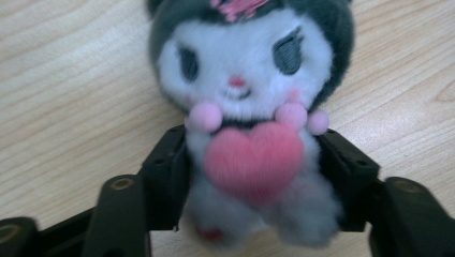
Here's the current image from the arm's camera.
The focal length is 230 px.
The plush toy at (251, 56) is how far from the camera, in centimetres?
Approx. 7.4 cm.
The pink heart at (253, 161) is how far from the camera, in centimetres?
Approx. 6.1 cm.
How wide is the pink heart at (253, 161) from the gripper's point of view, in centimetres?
Approx. 2.5 cm.
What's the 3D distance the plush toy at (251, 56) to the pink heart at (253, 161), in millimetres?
Approx. 34 mm.
